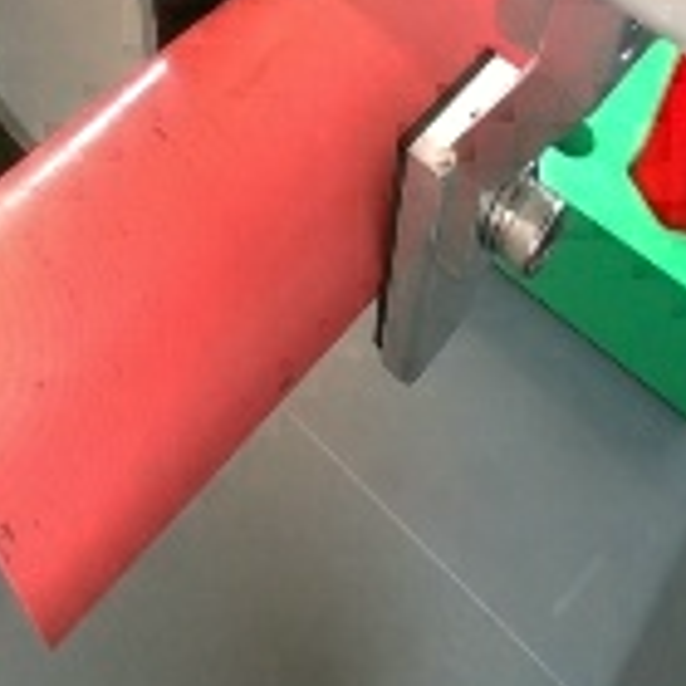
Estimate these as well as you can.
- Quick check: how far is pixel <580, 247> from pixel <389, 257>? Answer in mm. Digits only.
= 229
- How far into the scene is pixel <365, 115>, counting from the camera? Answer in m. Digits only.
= 0.131
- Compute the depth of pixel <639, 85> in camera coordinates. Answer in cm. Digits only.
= 38.1
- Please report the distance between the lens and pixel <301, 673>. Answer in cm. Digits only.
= 28.5
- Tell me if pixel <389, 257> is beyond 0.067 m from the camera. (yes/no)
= Yes.
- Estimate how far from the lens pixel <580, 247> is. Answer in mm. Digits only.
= 348
